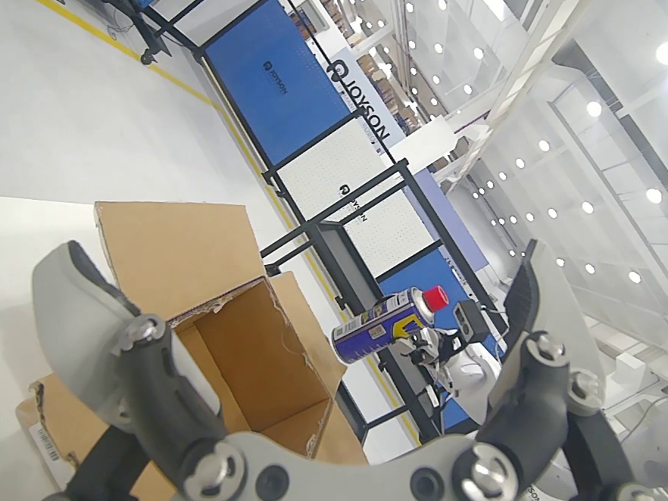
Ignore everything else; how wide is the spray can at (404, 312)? 6 centimeters
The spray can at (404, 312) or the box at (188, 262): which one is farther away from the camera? the spray can
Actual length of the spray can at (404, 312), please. 20 centimeters
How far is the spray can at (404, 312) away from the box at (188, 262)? 31 centimeters
